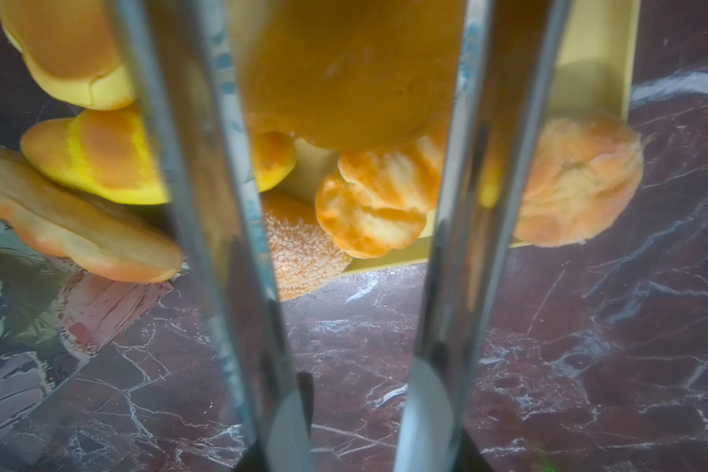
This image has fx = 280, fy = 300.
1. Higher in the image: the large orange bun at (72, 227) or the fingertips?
the large orange bun at (72, 227)
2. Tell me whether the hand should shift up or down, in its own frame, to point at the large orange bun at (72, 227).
up
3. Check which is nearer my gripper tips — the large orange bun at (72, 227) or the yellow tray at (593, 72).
large orange bun
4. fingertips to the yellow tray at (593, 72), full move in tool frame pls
right: 119 mm / up: 92 mm / forward: 98 mm
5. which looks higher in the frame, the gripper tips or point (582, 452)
the gripper tips
